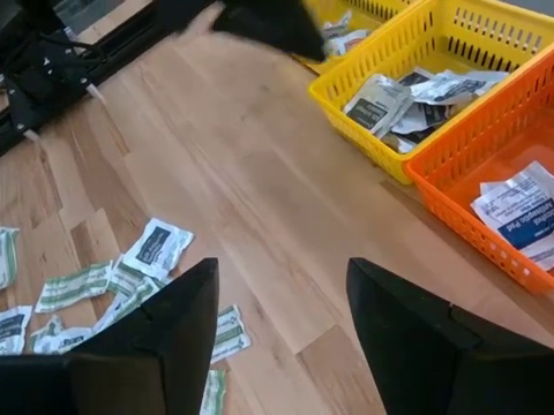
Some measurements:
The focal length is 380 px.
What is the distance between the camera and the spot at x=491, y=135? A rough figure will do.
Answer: 28 centimetres.
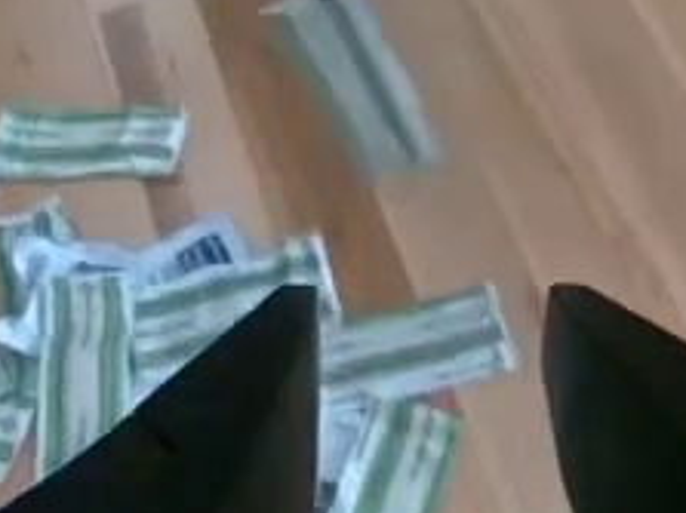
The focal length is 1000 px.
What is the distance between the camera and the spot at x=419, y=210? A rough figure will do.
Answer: 40 centimetres.
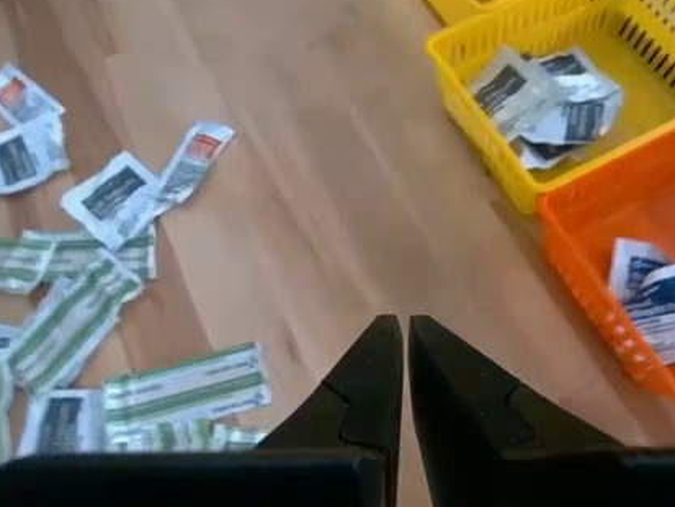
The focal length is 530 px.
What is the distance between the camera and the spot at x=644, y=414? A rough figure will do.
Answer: 26 centimetres.
